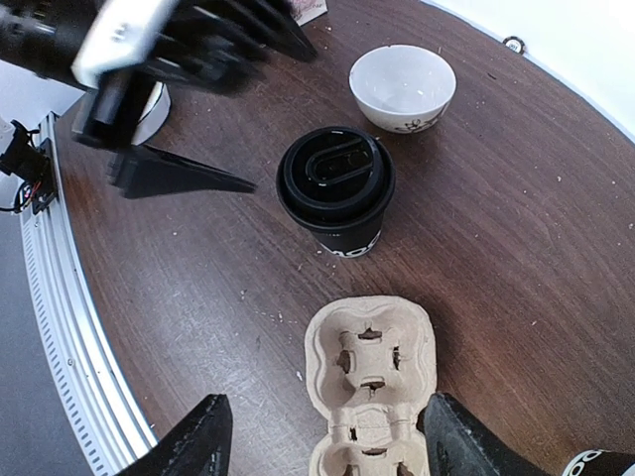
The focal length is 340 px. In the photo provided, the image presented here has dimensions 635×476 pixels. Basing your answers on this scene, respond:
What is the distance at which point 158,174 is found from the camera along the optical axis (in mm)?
144

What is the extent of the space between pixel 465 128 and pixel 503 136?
48mm

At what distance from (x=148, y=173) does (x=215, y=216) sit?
244 millimetres

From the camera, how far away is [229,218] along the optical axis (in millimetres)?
377

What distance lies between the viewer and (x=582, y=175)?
31.8 centimetres

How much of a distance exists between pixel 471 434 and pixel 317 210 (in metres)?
0.175

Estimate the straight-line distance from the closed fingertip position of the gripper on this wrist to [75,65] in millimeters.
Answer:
175

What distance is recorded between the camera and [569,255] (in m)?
0.290

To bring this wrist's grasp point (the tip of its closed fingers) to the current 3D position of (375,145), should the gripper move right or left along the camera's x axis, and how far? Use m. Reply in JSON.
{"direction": "right", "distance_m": 0.036}

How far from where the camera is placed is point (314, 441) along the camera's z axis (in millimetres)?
273

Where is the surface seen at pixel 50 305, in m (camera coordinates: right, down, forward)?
(-0.407, 0.105, 0.381)

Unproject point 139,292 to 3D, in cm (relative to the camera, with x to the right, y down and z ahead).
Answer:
(-22.1, 6.8, 36.3)

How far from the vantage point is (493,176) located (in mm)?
339

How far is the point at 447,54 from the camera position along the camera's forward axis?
419 millimetres

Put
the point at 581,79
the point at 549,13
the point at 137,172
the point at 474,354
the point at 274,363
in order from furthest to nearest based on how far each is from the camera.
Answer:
the point at 581,79 → the point at 549,13 → the point at 274,363 → the point at 474,354 → the point at 137,172

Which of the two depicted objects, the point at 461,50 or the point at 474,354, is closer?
the point at 474,354

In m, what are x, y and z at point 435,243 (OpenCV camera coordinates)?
(0.112, 0.008, 0.324)

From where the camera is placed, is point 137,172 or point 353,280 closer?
point 137,172

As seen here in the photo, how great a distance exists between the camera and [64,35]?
100 mm

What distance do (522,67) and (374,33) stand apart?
0.765 feet

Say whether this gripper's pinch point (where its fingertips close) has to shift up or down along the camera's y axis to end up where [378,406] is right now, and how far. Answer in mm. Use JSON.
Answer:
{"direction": "down", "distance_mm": 81}

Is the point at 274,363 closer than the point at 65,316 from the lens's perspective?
Yes

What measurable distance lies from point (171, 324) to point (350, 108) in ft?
1.106

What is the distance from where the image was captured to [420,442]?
221mm

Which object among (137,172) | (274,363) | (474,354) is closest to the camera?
(137,172)

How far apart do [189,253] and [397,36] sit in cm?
43.3

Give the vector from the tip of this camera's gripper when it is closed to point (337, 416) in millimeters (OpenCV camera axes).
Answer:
(11, 92, 155)
